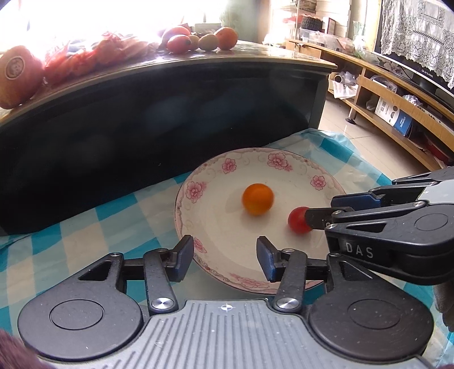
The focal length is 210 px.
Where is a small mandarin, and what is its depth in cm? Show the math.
Location: (257, 199)
Edge pixels: (245, 208), (270, 188)
Size in the image = sqrt((270 - 245)**2 + (208 - 188)**2) = 32 px
Real size ~ 3.2 cm
Depth = focal length * real size / size in the image = 210 * 3.2 / 32 = 21.0 cm
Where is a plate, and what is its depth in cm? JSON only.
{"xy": [210, 212], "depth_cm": 22.5}
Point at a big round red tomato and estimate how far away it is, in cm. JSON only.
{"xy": [297, 218], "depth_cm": 19.6}
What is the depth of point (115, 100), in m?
0.187
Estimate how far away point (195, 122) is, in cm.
24.7
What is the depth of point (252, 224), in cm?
21.9
